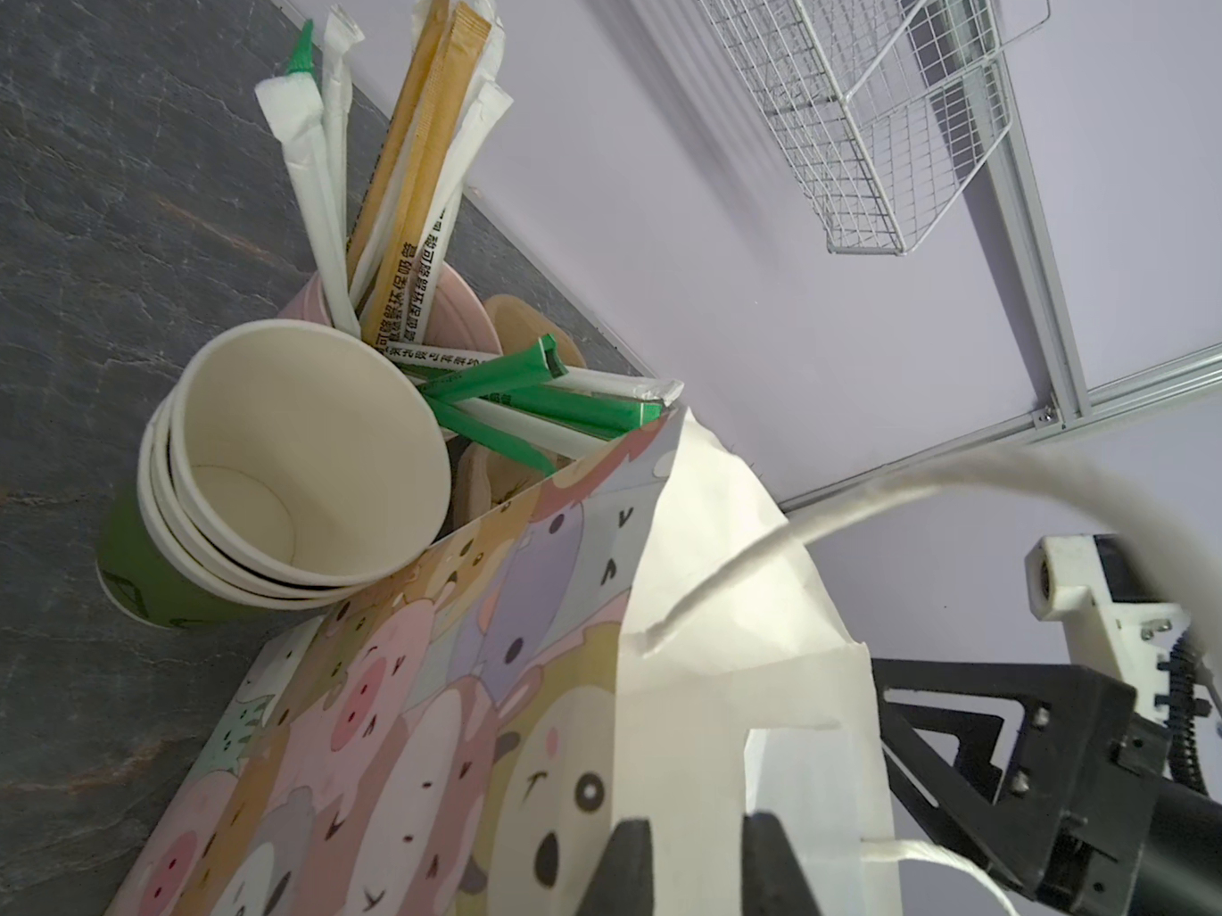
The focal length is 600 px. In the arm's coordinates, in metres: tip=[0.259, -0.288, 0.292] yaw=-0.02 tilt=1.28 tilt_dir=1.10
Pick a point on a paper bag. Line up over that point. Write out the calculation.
Paper bag: pixel (349, 896)
Going straight down, the gripper lands at: (336, 875)
Offset right in the picture ≈ -0.005 m (measured in the arm's xy plane; from this camera angle, the point appears right of the landing spot)
Offset up in the picture ≈ -0.004 m
Picture right, in the arm's axes = (cos(yaw), sin(yaw)) = (cos(-0.02), sin(-0.02)) = (1.000, -0.020)
Picture up, in the arm's axes = (-sin(yaw), cos(yaw)) = (0.020, 1.000)
Move = offset right × picture right + offset up × picture up = -0.005 × (1.000, -0.020) + (-0.004) × (0.020, 1.000) = (-0.005, -0.004) m
New position = tip + move = (0.259, -0.288) + (-0.005, -0.004) = (0.254, -0.292) m
Distance to move = √((-0.005)² + (-0.004)²) = 0.006 m
Lined up before the move (within 0.02 m)? 0.006 < 0.02, so yes
